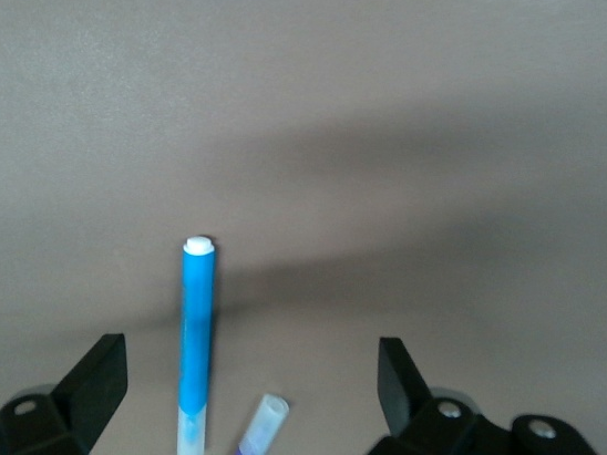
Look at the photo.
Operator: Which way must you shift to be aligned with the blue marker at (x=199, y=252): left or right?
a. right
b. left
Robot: b. left
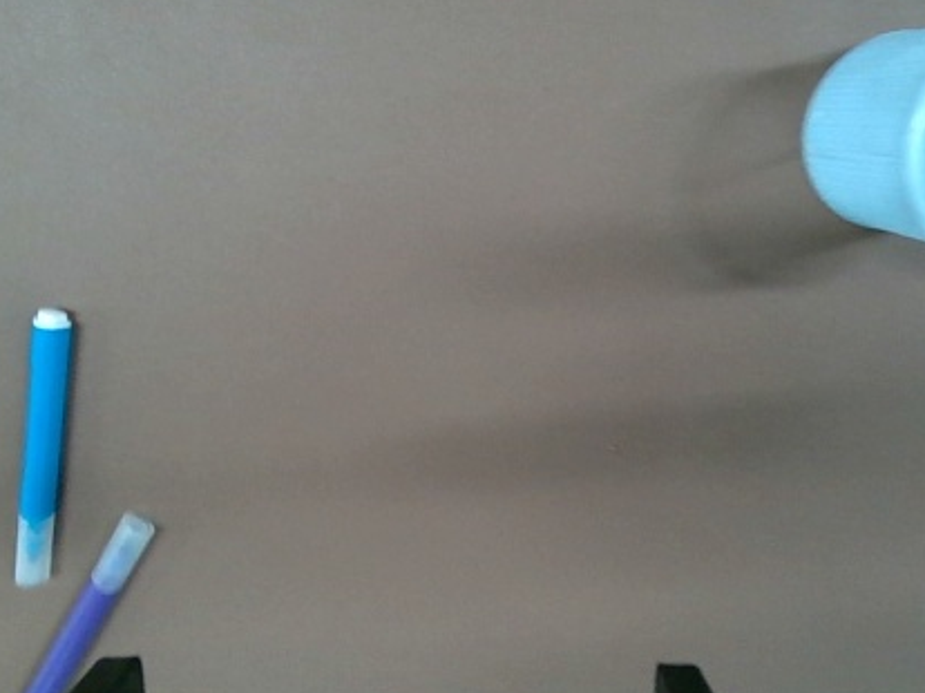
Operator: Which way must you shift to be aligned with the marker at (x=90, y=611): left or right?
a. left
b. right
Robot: a. left
